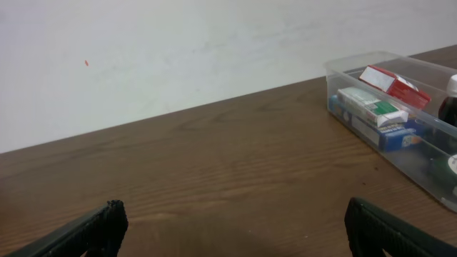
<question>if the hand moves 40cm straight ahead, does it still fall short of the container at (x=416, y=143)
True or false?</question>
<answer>False.</answer>
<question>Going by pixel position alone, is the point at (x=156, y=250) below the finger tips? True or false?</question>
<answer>True.</answer>
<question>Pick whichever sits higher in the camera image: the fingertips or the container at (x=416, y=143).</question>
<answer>The container at (x=416, y=143).</answer>
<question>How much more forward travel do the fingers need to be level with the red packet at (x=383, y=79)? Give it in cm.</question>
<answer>29.7cm.</answer>
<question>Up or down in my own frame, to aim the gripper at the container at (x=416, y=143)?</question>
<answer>Down.</answer>
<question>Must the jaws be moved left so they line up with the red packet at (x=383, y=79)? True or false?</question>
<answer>False.</answer>
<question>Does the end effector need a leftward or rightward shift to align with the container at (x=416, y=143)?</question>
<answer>Right.</answer>
